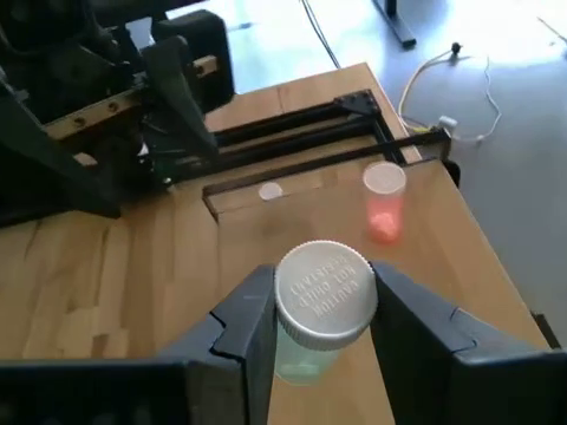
- I'd like to know which is nearer the camera: the green bottle at pixel x=319, y=319 or the red bottle at pixel x=384, y=204.
- The green bottle
- How far back from the lens is the point at x=536, y=331?
- 0.230 metres
- camera to the point at x=38, y=72 distance pls
- 0.195 metres
- The point at x=130, y=255 nearer to the lens than the point at x=241, y=119? Yes or no?
- Yes
- Checking: how far is the red bottle at pixel x=384, y=204 from the point at x=130, y=255?
- 0.387 metres
- How far are the green bottle at pixel x=319, y=319 and the point at x=241, y=119 from each other?
- 0.594 metres
- From where this photo was taken, how far away is the point at x=19, y=128?
- 0.174 metres
- Could you figure out which of the point at x=203, y=164 and the point at x=328, y=393 is farther away?
- The point at x=203, y=164
